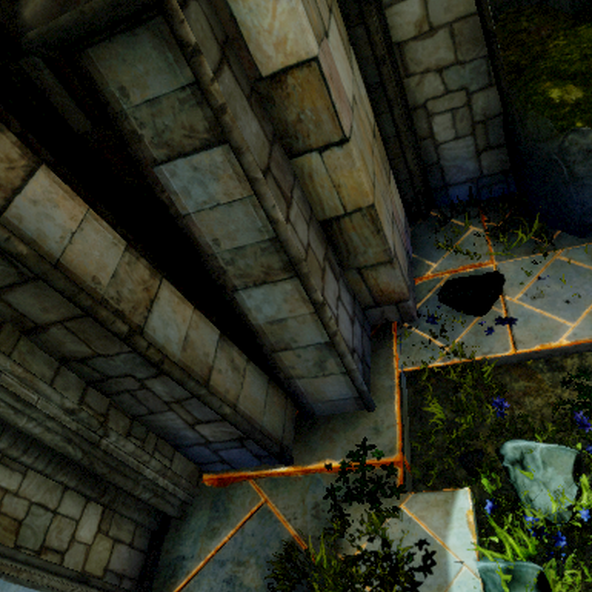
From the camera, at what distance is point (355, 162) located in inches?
148

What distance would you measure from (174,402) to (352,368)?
4.80 feet

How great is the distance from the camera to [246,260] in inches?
139

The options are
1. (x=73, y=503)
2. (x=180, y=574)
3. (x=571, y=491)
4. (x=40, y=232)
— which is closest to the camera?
(x=40, y=232)

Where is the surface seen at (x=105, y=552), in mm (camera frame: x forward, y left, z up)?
(3938, 1501, -2042)

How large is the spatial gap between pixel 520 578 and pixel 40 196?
12.7 feet

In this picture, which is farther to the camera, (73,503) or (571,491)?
(73,503)

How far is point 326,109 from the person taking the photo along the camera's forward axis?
3464 millimetres

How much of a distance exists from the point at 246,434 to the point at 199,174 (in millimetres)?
2128

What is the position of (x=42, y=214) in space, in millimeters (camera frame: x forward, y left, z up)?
(2929, 1452, 464)

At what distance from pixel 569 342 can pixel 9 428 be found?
4.43 metres

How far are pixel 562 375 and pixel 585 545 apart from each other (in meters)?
1.40

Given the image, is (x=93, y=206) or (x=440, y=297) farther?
(x=440, y=297)

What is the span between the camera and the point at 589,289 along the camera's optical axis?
4.44 meters

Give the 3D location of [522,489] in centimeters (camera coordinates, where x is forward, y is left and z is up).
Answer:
(357, -170, -146)

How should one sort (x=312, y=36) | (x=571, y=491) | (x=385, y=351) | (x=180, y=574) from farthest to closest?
1. (x=385, y=351)
2. (x=180, y=574)
3. (x=571, y=491)
4. (x=312, y=36)

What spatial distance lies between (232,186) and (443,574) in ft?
9.97

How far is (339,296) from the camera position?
431 cm

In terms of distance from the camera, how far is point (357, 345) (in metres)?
4.56

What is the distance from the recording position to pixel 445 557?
346 cm

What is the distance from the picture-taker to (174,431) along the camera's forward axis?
4.22 m

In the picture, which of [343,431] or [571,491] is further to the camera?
[343,431]

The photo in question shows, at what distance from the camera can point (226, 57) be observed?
3098 millimetres
